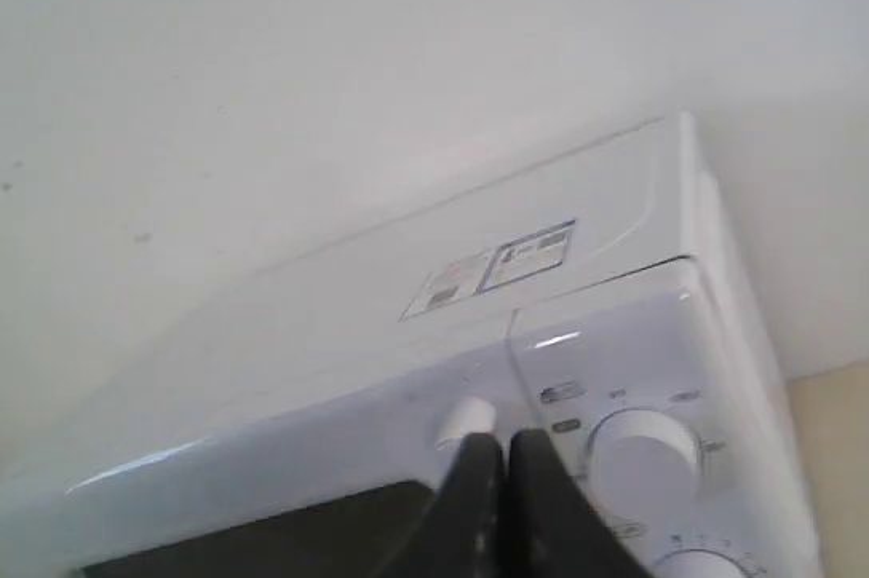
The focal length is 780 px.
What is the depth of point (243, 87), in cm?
66.6
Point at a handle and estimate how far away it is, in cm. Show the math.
Pixel: (467, 417)
Opposite edges: (436, 433), (493, 408)
Size in pixels = √((493 - 436)² + (433 - 408)²) = 62 px
Actual size ≈ 2.6 cm
Depth = focal length · actual size / size in pixels = 780 · 2.6 / 62 = 32.7 cm
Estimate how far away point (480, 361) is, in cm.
33.5
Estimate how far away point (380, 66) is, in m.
0.638
